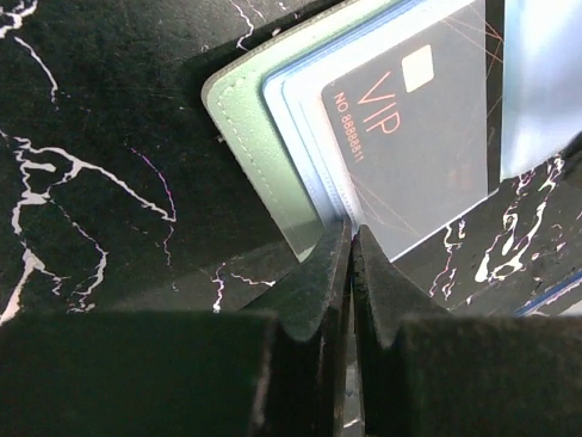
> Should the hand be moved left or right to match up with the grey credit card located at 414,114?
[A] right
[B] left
[A]
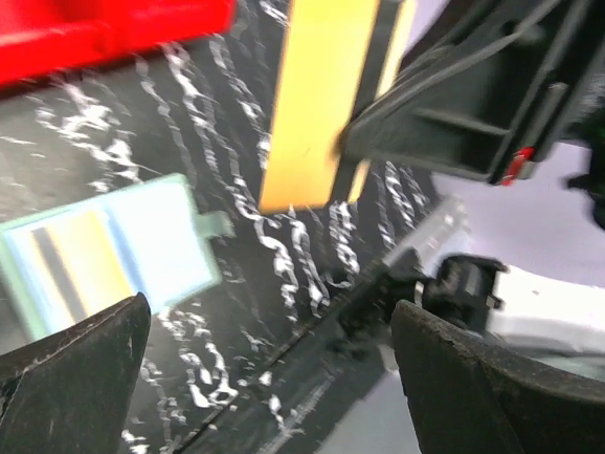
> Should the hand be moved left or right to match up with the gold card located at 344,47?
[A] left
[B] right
[B]
